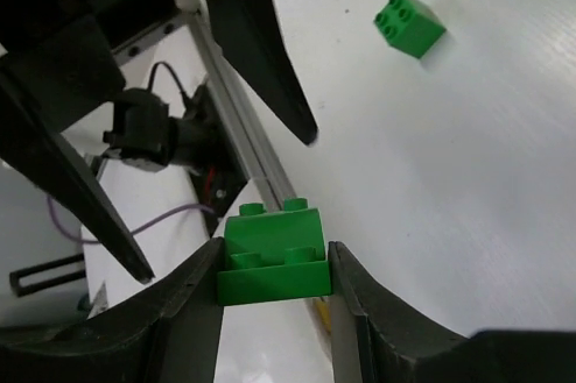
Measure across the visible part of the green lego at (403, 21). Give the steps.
Actual size ~ 4.7 cm
Endpoints: (386, 7), (432, 45)
Size in the image = sqrt((432 - 386)**2 + (45 - 7)**2) = 60 px
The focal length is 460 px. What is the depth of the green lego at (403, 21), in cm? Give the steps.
Distance = focal length * actual size / size in the image = 460 * 4.7 / 60 = 36.0 cm
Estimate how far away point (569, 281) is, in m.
0.270
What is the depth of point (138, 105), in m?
0.526
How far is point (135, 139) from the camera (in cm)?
52.5
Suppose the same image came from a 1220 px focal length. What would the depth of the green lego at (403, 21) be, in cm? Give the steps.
Distance = focal length * actual size / size in the image = 1220 * 4.7 / 60 = 95.6 cm
